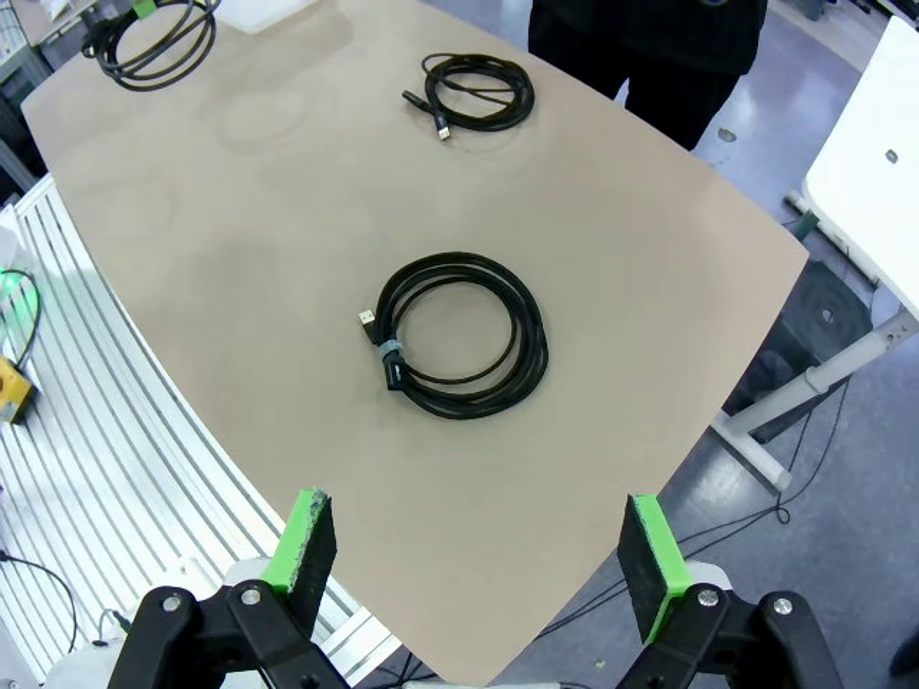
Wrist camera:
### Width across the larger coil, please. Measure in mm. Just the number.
148

